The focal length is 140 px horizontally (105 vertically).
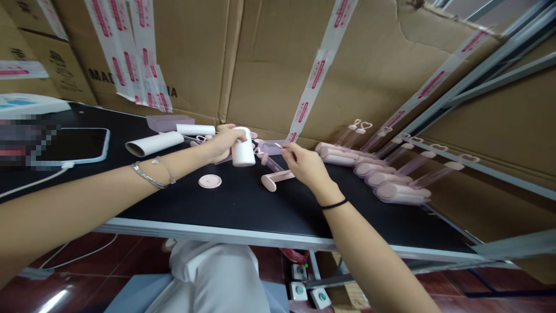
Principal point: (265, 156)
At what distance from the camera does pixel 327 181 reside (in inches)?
9.17

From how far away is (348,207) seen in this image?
214 mm

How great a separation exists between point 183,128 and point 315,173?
36.1 centimetres

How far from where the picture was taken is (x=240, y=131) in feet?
0.784

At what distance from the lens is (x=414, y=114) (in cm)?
44.9

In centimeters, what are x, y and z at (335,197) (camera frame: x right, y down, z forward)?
(11.1, 8.7, 21.9)

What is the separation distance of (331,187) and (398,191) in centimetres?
22.7

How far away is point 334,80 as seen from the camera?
0.389 meters

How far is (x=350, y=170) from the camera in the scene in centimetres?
46.9

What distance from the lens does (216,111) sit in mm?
446

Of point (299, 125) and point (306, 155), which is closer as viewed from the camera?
point (306, 155)

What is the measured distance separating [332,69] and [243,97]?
10.41 inches

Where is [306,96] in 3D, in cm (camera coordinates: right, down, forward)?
(12.2, -23.7, 41.8)

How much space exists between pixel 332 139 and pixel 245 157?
15.49 inches

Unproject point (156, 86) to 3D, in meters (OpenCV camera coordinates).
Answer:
(-0.316, -0.265, 0.398)

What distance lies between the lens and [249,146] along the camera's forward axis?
271 mm

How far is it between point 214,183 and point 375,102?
1.802ft

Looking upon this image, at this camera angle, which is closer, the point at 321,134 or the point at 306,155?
the point at 306,155

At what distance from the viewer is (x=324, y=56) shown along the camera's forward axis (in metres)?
0.353

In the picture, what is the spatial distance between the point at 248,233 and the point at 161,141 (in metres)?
0.289
